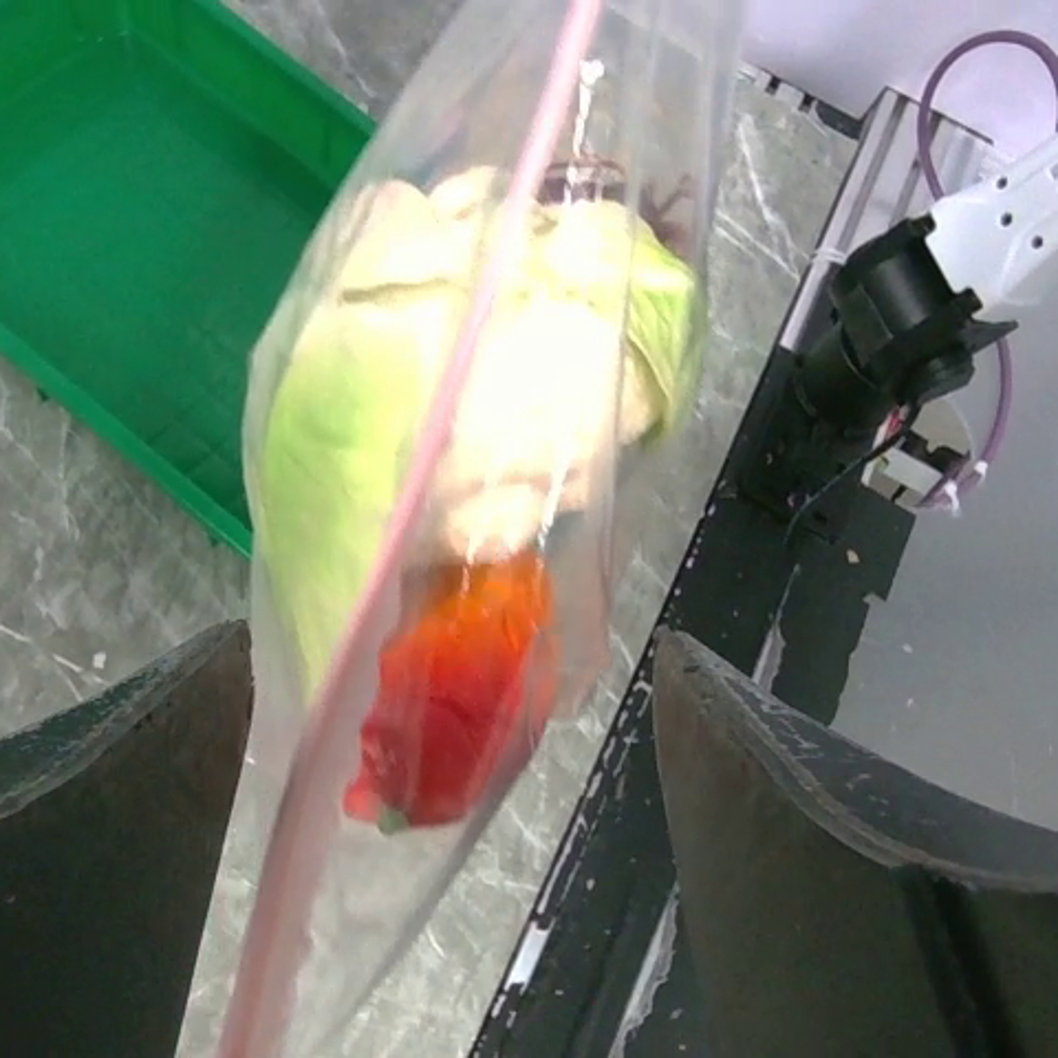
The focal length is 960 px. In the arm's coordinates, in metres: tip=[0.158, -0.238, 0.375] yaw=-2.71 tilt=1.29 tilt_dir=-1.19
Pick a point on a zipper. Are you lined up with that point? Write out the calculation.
Zipper: at (422, 474)
Spot straight below the gripper: (339, 844)
Gap right in the picture: about -0.002 m
Gap up in the picture: about 0.045 m
Picture right, in the arm's axes = (cos(yaw), sin(yaw)) = (cos(-2.71), sin(-2.71)) = (-0.908, -0.418)
Picture up, in the arm's axes = (-sin(yaw), cos(yaw)) = (0.418, -0.908)
Move = gap right * picture right + gap up * picture up = -0.002 * (-0.908, -0.418) + 0.045 * (0.418, -0.908) = (0.021, -0.040) m
Goal = tip + move = (0.158, -0.238) + (0.021, -0.040) = (0.179, -0.278) m
Length of the move = sqrt(0.021^2 + (-0.040)^2) = 0.045 m
Lined up (within 0.02 m)? 0.045 >= 0.02, so no
